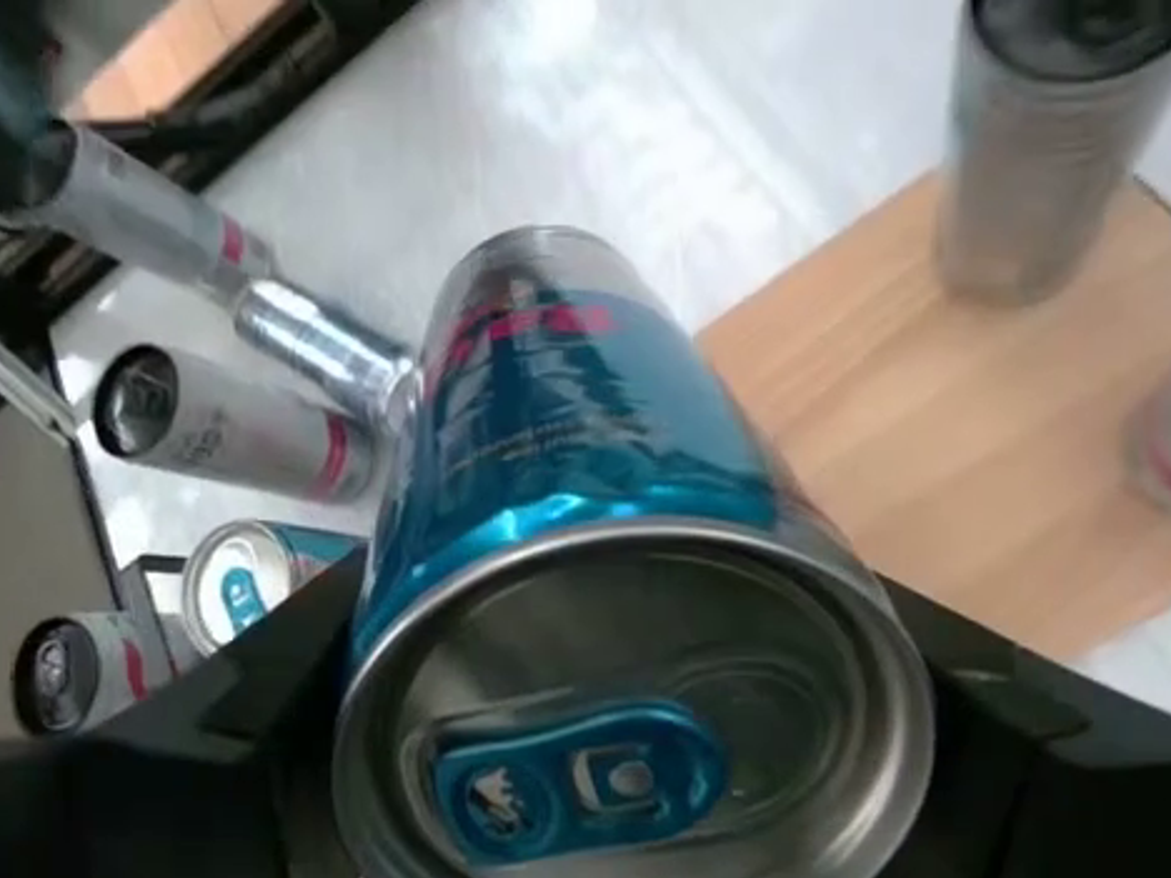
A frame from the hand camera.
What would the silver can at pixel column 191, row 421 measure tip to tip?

Approx. 0.152 metres

